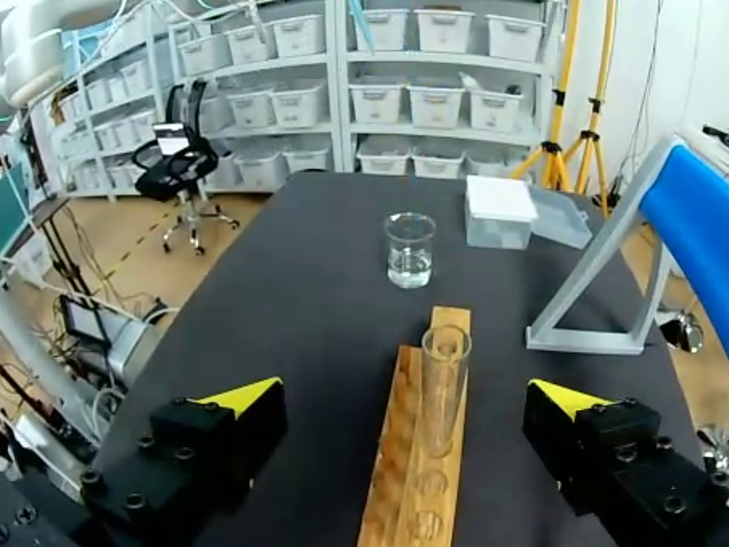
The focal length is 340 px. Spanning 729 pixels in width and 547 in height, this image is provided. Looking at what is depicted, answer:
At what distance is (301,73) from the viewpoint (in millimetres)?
1882

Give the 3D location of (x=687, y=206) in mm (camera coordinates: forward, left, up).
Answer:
(153, -223, 46)

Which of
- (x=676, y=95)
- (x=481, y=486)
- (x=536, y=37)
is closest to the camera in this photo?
(x=481, y=486)

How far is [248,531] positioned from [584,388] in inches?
14.80

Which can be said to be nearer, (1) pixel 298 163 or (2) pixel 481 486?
(2) pixel 481 486

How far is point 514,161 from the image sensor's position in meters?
1.901

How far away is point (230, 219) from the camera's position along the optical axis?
2.025 m

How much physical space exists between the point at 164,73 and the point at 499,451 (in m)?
2.767

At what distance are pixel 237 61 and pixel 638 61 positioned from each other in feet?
8.541

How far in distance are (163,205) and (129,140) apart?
2.169 ft

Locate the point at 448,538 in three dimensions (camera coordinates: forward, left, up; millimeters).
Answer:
(158, -45, -165)

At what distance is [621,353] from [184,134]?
2.012 meters

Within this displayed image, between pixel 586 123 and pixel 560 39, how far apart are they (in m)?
0.841

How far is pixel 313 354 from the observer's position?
0.385m

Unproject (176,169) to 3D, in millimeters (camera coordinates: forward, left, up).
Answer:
(1604, 1052, 552)

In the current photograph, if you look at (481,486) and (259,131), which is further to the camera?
(259,131)

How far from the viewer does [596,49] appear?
142.3cm

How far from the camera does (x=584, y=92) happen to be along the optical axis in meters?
1.636

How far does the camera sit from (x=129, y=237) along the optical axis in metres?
2.135

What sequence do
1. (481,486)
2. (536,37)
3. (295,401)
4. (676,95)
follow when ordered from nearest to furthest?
(481,486) < (295,401) < (536,37) < (676,95)

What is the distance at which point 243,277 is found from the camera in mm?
499

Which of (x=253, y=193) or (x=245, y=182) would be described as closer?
(x=245, y=182)

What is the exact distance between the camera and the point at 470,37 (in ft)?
4.711
